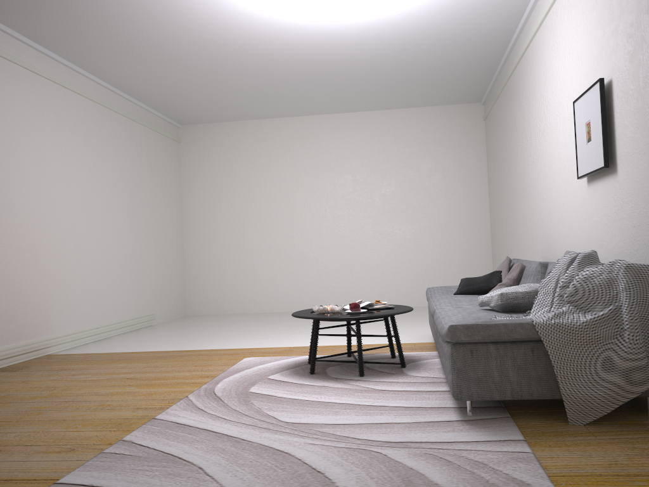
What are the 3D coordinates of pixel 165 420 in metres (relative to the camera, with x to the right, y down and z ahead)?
(-1.00, 0.97, 3.10)

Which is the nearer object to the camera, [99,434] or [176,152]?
[99,434]

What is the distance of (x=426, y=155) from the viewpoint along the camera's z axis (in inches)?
357

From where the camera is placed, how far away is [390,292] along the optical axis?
29.8ft

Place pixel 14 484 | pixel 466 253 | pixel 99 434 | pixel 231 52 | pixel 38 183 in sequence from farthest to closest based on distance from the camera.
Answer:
pixel 466 253, pixel 231 52, pixel 38 183, pixel 99 434, pixel 14 484

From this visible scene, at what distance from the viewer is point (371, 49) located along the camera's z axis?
21.0 feet

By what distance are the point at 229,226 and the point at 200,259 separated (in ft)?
2.39

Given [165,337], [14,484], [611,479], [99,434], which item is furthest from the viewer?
[165,337]

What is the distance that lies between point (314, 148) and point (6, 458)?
7.19 meters

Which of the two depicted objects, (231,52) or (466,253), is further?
(466,253)

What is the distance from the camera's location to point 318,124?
926 cm

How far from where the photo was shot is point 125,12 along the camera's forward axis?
5.18m

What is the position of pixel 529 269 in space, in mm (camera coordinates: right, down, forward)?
(1492, 205, 4587)

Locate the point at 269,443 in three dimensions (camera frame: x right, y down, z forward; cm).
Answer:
(-36, 93, 262)

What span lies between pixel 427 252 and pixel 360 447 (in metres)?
6.69

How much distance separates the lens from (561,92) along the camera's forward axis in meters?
4.67

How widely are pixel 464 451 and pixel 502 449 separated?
0.16 meters

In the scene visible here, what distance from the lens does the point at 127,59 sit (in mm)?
6363

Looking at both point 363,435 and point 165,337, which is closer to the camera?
point 363,435

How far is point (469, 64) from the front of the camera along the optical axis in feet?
23.3

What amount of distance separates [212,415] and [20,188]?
372 centimetres

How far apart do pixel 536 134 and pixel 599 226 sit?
1.95m

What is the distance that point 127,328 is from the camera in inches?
291
